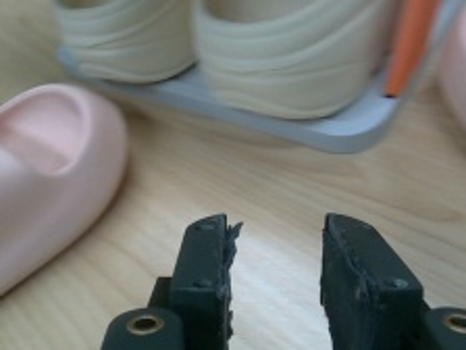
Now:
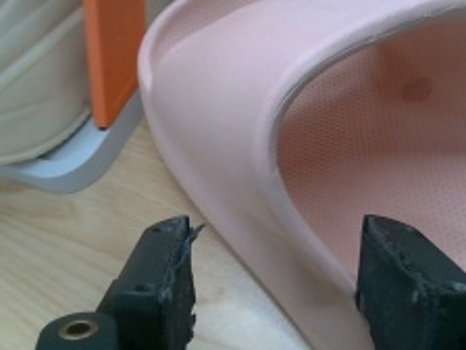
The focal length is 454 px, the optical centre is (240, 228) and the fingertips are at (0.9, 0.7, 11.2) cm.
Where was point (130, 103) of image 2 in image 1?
[412, 76]
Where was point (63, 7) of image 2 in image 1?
out of view
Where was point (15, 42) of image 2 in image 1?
[353, 3]
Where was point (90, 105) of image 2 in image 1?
[380, 74]
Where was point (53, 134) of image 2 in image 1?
[344, 97]
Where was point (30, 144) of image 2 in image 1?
[326, 103]
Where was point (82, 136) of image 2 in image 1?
[365, 102]
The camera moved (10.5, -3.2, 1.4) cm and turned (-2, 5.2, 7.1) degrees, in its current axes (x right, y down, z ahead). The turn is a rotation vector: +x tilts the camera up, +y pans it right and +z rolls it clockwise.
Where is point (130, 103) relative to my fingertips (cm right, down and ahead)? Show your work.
In image 1: (412, 76)
Lens distortion: small
Without the rotation = (412, 76) rotated by (2, -5.2, -7.1) degrees = (348, 45)
Parallax in x = 348 - 130 = 218 px
Pixels from centre = 348 - 240 = 108 px
Depth = (focal length * move right - pixels from centre * move ahead) / parallax = (454 * 10.5 - 108 * 1.4) / 218 = (4767 - 151.2) / 218 = 4615.8 / 218 = 21.2 cm
Right of the camera = (x - centre x) * depth / focal length = (130 - 240) * 21.2 / 454 = -5.1 cm
Down from the camera = (y - centre y) * depth / focal length = (103 - 228) * 21.2 / 454 = -5.8 cm
Offset = (right, down, depth) - fingertips = (-5.1, -5.8, 21.2) - (0.9, 0.7, 11.2) = (-6.0, -6.5, 10.0) cm
Would the fingertips close on that exact spot? no
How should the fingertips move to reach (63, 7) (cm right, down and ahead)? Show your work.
In image 1: out of view, so can't triangulate
Estimated depth ≈ 18.5 cm
Right of the camera = (x - centre x) * depth / focal length = (63 - 240) * 18.5 / 454 = -7.2 cm
Down from the camera = (y - centre y) * depth / focal length = (7 - 228) * 18.5 / 454 = -9.0 cm
Offset = (right, down, depth) - fingertips = (-7.2, -9.0, 18.5) - (0.9, 0.7, 11.2) = (-8.1, -9.7, 7.3) cm
Would the fingertips close on that exact spot? no
